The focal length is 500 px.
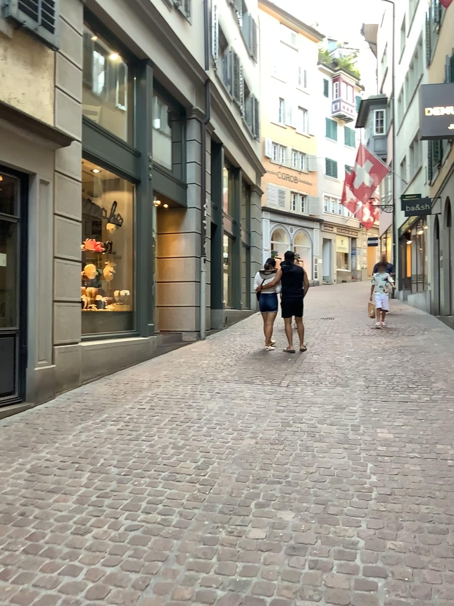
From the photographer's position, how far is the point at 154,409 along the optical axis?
4750mm

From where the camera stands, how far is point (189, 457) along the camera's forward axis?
3586 mm

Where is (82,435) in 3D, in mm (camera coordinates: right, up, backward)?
(-1149, -1115, -4039)

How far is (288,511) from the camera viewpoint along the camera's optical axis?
9.00 ft

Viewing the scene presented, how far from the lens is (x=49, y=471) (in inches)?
132

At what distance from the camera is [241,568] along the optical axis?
2238 millimetres

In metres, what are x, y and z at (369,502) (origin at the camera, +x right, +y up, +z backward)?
(0.80, -1.15, -2.82)

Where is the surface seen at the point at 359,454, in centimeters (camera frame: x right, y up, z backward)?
(94, -111, -354)

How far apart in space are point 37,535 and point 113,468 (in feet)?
2.82

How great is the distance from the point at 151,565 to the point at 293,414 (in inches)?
97.5

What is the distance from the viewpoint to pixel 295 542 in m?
2.43

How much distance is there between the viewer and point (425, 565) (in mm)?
2230

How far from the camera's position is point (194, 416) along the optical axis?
454cm

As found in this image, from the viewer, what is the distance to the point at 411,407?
466 cm
